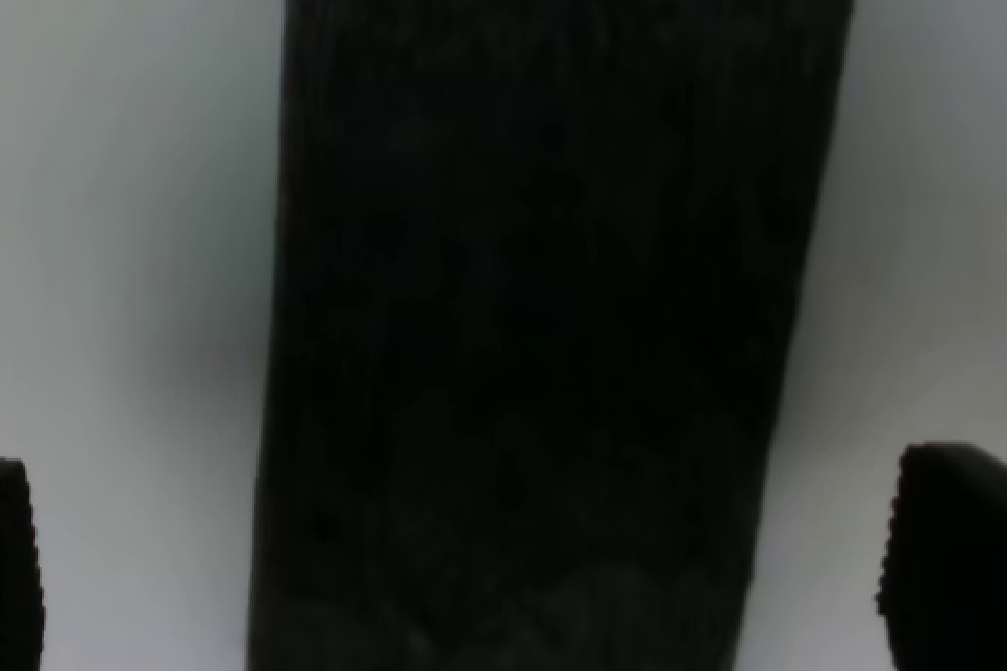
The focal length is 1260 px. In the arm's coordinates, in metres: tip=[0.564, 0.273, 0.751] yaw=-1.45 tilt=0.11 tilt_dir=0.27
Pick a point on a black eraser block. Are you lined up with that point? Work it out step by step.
Black eraser block: at (553, 240)
Going straight down, the gripper lands at: (460, 481)
Error right in the image ≈ 0.009 m
Error up in the image ≈ 0.025 m
Image right, in the arm's axes = (cos(yaw), sin(yaw)) = (cos(-1.45), sin(-1.45)) = (0.121, -0.993)
Image up, in the arm's axes = (-sin(yaw), cos(yaw)) = (0.993, 0.121)
Move = error right · image right + error up · image up = 0.009 · (0.121, -0.993) + 0.025 · (0.993, 0.121) = (0.026, -0.006) m
Goal = tip + move = (0.564, 0.273) + (0.026, -0.006) = (0.590, 0.267) m
Distance to move = √(0.026² + (-0.006)²) = 0.027 m
Lined up (within 0.02 m)? 0.027 ≥ 0.02, so no
